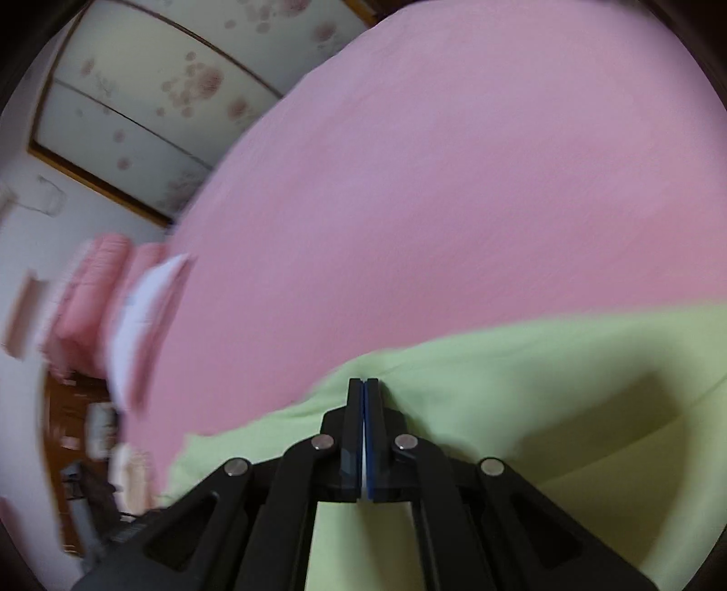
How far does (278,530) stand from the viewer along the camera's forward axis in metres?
0.04

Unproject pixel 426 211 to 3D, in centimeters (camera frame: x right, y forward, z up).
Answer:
(3.1, 12.7, 4.9)

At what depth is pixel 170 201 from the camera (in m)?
1.64

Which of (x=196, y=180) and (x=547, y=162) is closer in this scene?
(x=547, y=162)

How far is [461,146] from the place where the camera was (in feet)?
0.42

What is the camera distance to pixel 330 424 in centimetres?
9.3

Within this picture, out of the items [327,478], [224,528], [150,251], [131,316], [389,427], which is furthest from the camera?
[150,251]

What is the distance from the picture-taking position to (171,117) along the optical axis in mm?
1117

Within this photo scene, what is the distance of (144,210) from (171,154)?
0.53m

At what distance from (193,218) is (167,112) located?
1.18m

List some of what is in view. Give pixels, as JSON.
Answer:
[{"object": "floral sliding panel", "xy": [150, 91]}, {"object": "green cloth", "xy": [522, 409]}]

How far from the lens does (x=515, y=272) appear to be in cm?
8.8

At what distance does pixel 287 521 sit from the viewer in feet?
0.15

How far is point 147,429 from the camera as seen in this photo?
0.37 m

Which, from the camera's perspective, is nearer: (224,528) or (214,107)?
(224,528)

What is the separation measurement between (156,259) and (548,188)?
4.400ft

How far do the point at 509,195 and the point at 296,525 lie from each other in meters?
0.13

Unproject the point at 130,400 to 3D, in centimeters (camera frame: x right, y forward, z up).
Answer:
(-53.8, 45.4, -20.3)
